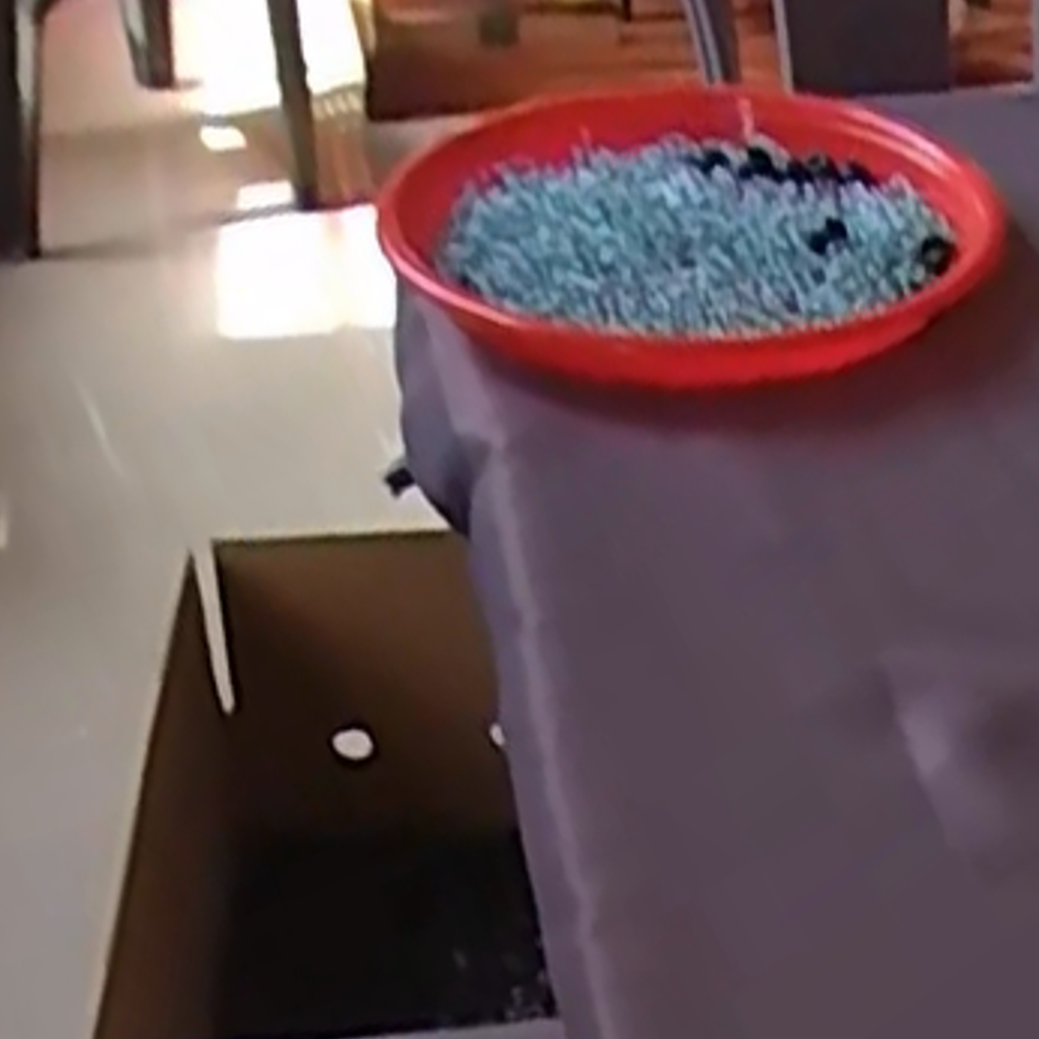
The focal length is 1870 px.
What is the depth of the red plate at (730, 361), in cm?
81.3
